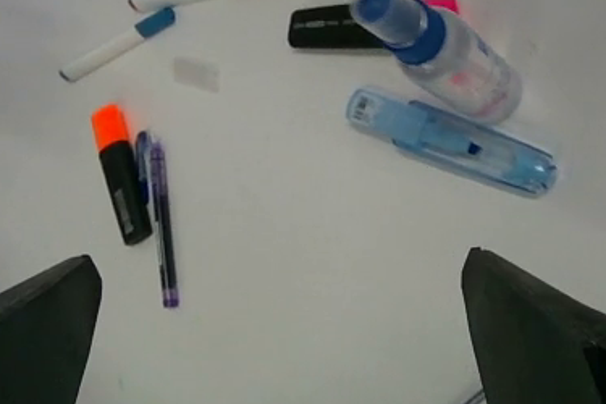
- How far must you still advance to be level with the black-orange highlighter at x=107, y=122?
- 261 mm.
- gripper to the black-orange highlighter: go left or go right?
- Left.
